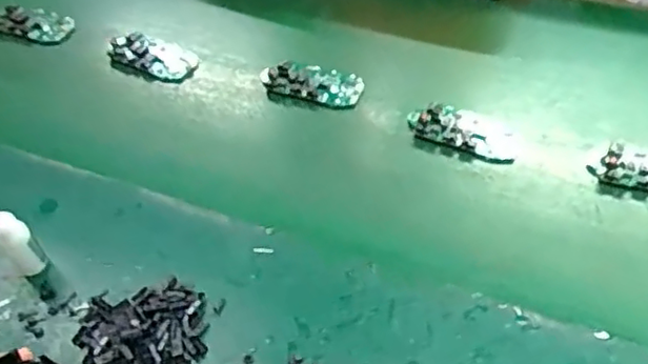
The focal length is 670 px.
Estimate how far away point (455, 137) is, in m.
0.584
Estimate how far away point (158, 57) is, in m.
0.661
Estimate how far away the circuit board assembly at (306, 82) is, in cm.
63.5
